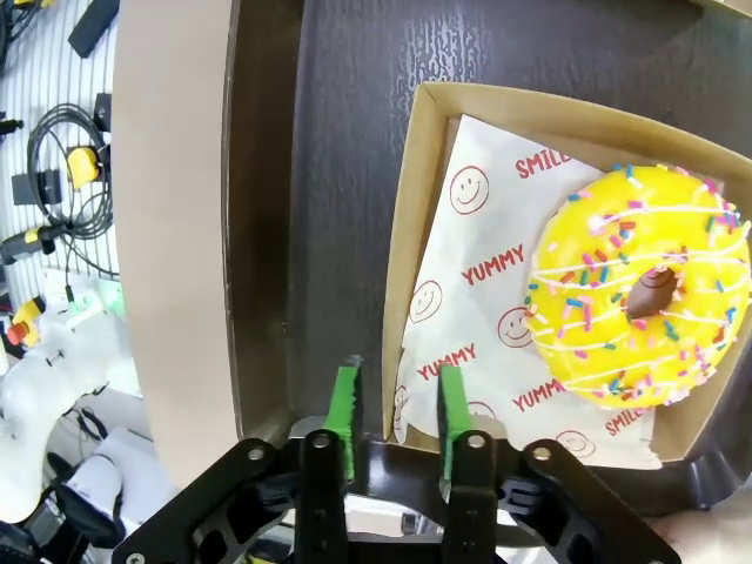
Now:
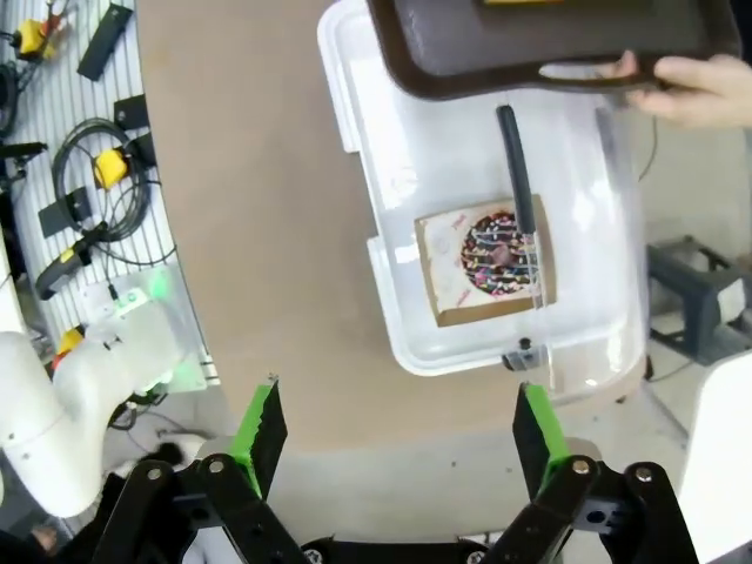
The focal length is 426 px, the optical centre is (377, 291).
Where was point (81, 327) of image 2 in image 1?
[39, 299]
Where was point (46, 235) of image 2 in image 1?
[16, 202]
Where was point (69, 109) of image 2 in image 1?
[55, 79]
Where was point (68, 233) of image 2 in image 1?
[37, 211]
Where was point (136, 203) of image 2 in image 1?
[104, 210]
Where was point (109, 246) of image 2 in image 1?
[74, 240]
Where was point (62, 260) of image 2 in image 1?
[27, 239]
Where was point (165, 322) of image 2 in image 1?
[114, 334]
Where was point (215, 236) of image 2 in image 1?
[161, 318]
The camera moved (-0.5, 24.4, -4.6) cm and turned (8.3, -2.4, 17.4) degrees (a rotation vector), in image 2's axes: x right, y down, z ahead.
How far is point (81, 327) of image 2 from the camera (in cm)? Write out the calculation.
Match in image 1: (39, 299)
Lens distortion: too large to triangulate
Estimated depth: about 73.3 cm
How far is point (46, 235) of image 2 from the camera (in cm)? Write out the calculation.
Match in image 1: (16, 202)
Lens distortion: too large to triangulate
Estimated depth: about 67.7 cm
